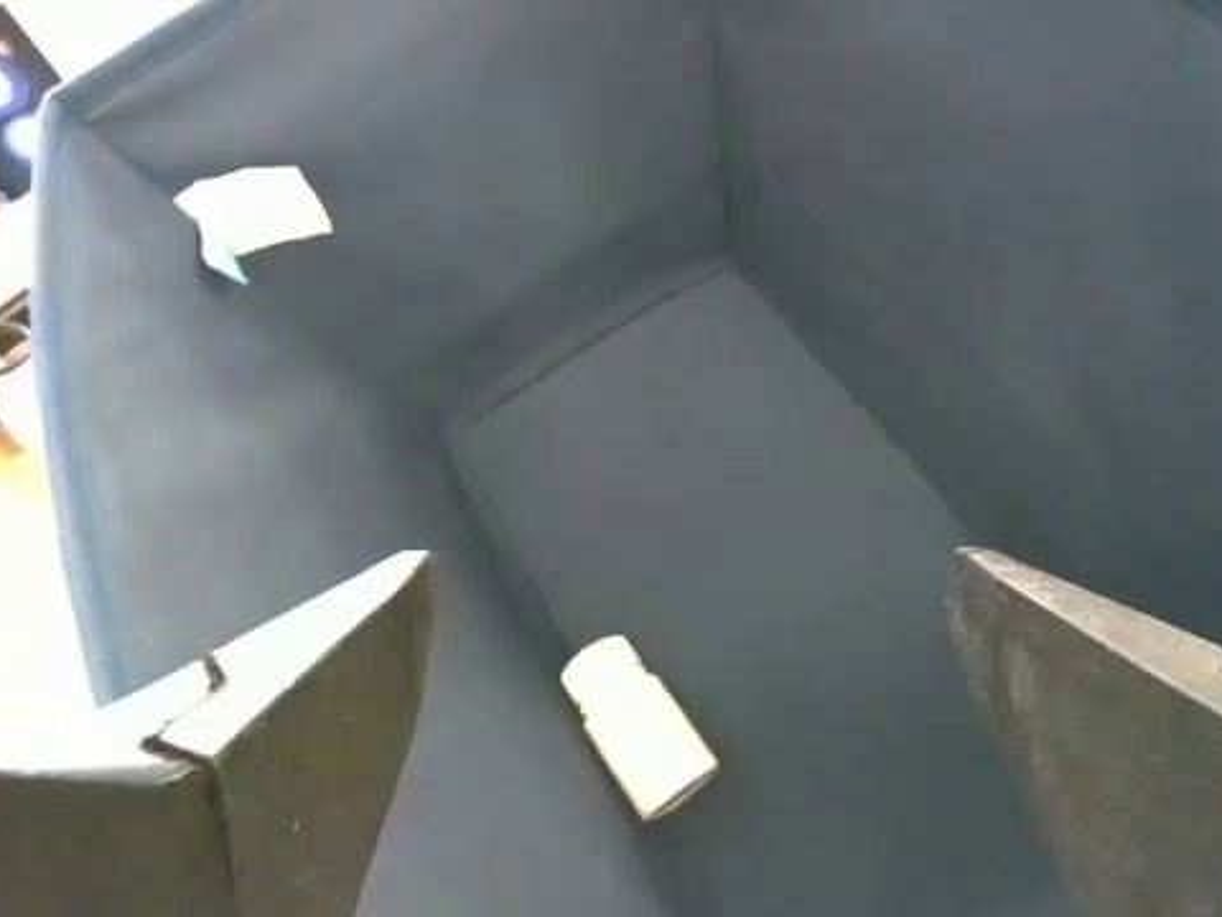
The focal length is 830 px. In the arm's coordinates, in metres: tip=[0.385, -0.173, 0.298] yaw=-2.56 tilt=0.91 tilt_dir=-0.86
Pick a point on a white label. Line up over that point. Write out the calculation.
White label: at (255, 210)
Spot straight below the gripper: (771, 843)
Error right in the picture: about -0.170 m
Error up in the picture: about 0.196 m
Picture right, in the arm's axes = (cos(yaw), sin(yaw)) = (cos(-2.56), sin(-2.56)) = (-0.836, -0.549)
Picture up, in the arm's axes = (-sin(yaw), cos(yaw)) = (0.549, -0.836)
Move = error right * picture right + error up * picture up = -0.170 * (-0.836, -0.549) + 0.196 * (0.549, -0.836) = (0.250, -0.071) m
Goal = tip + move = (0.385, -0.173) + (0.250, -0.071) = (0.635, -0.244) m
Length of the move = sqrt(0.250^2 + (-0.071)^2) = 0.260 m
Lined up to begin with (within 0.02 m)? 0.260 >= 0.02, so no
